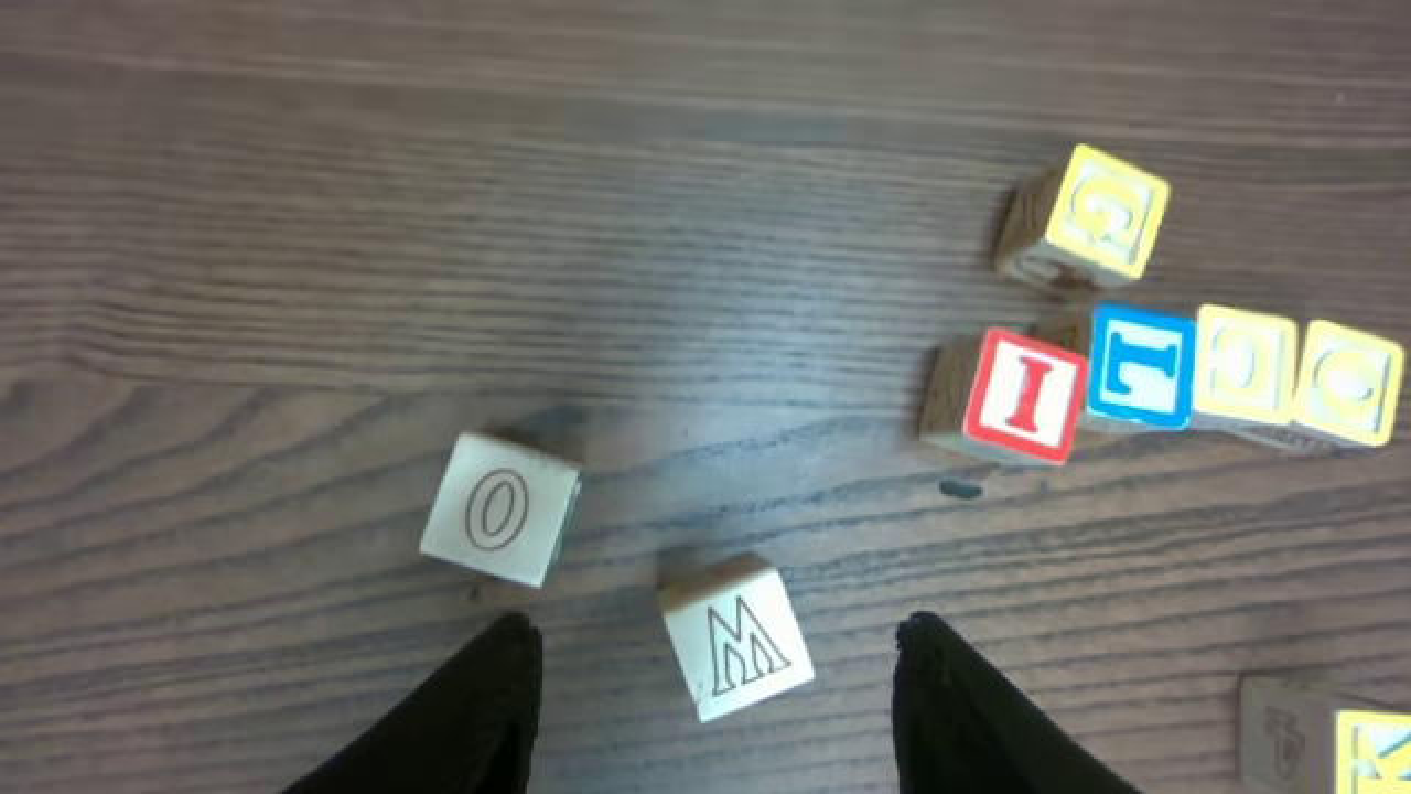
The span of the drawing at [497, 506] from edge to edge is 0.6 in.
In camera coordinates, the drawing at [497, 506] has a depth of 6.7 in.
